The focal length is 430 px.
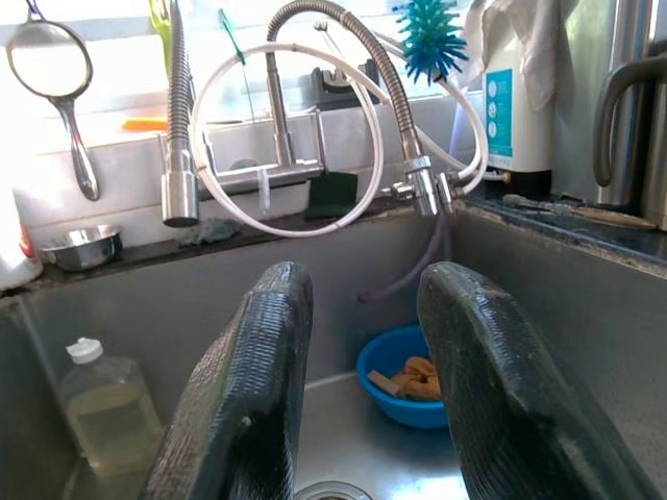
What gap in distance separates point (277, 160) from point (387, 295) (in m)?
0.229

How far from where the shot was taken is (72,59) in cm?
45.8

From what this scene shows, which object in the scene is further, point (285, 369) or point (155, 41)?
point (155, 41)

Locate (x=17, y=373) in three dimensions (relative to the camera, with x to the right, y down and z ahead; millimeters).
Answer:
(-317, 125, 404)

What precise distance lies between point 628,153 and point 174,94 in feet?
1.281

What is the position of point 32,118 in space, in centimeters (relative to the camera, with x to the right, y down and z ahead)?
(-35.1, -15.0, 47.0)

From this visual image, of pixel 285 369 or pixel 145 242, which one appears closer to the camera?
pixel 285 369

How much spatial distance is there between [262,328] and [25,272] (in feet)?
1.604

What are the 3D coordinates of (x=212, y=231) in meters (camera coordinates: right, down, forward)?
(-0.149, -0.019, 0.490)

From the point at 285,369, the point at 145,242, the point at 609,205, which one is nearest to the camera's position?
the point at 285,369

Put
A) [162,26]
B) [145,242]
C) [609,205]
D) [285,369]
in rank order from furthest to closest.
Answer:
1. [145,242]
2. [162,26]
3. [609,205]
4. [285,369]

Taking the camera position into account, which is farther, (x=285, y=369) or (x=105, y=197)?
(x=105, y=197)

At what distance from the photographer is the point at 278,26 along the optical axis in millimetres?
448

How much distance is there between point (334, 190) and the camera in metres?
0.550

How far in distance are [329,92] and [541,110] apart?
0.890 ft

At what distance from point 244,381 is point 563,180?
48.7cm

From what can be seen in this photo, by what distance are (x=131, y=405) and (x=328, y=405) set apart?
0.235 metres

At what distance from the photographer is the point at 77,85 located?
464mm

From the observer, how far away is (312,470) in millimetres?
451

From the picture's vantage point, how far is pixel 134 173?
1.651 feet

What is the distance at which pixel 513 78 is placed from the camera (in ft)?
1.569

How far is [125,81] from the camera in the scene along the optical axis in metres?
0.510

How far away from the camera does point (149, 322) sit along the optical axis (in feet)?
1.575
